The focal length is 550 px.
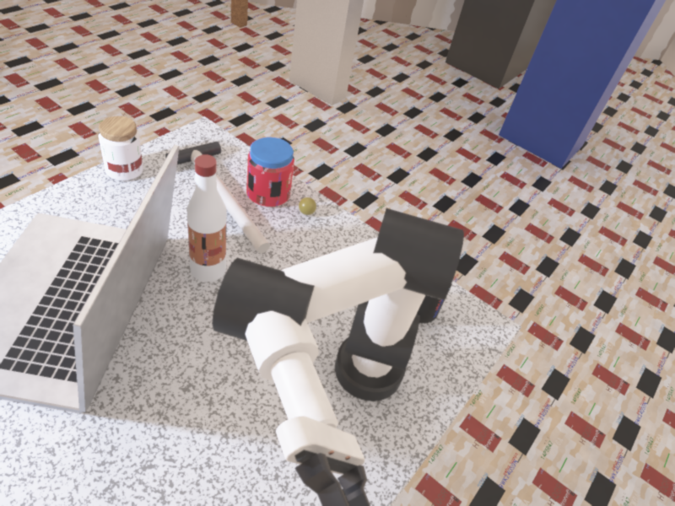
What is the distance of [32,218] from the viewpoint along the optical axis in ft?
3.125

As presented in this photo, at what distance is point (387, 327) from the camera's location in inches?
27.59

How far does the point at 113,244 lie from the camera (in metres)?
0.940

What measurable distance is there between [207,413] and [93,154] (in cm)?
177.9

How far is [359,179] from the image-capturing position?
2.386 m

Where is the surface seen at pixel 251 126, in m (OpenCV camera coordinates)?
(-0.395, -0.576, 2.527)

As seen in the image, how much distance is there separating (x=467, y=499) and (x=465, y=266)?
886mm

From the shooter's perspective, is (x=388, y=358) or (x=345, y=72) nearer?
(x=388, y=358)

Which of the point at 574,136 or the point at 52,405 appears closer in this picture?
the point at 52,405

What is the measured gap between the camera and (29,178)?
82.14 inches

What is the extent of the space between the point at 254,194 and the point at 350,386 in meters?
0.434

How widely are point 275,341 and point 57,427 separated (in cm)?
40.2

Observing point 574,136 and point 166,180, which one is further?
point 574,136

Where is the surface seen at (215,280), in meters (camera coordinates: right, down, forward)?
(-0.206, 0.046, 0.935)

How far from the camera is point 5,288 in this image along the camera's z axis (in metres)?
0.847

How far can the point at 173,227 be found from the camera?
1.004 meters

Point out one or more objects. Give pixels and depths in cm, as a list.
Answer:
- jar (270, 171): 101.0 cm
- bottle (207, 223): 83.3 cm
- ball (307, 206): 105.5 cm

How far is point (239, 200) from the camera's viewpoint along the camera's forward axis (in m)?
1.080
